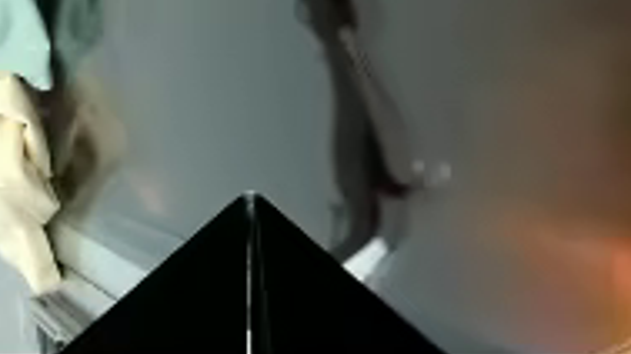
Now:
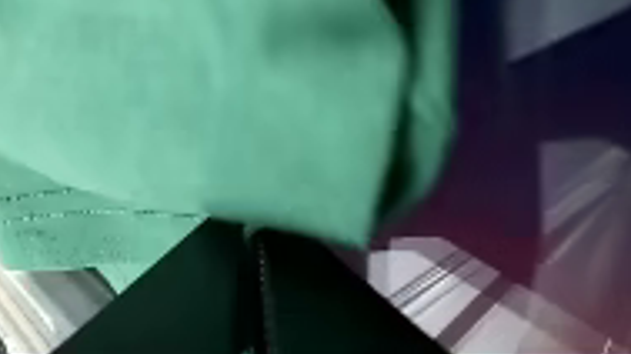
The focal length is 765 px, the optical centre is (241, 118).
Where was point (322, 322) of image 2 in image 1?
on the gripper
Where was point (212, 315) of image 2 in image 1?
on the gripper
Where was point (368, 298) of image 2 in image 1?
on the gripper
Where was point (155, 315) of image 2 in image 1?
on the gripper
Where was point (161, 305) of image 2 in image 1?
on the gripper
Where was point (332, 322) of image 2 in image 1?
on the gripper
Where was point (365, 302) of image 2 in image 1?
on the gripper
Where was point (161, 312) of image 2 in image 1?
on the gripper
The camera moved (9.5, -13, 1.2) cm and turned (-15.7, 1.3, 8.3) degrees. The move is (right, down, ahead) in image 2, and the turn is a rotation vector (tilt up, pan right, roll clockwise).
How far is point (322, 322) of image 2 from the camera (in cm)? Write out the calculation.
Same point in image 1: it moves with the camera, so can't triangulate
Depth ≈ 13.2 cm
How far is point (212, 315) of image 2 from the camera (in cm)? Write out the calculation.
Same point in image 1: it moves with the camera, so can't triangulate
Depth ≈ 13.6 cm
